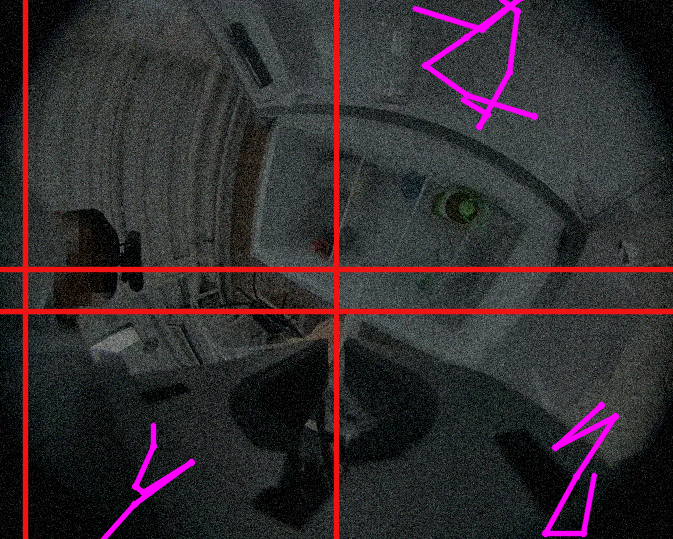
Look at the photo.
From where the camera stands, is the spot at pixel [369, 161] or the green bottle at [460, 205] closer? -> The green bottle at [460, 205].
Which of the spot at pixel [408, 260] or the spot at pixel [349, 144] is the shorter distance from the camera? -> The spot at pixel [349, 144].
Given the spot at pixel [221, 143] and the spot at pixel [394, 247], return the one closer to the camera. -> The spot at pixel [394, 247].
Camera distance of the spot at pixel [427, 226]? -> 640mm.
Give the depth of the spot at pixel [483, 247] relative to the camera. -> 376mm.
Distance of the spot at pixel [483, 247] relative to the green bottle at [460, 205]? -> 160mm.
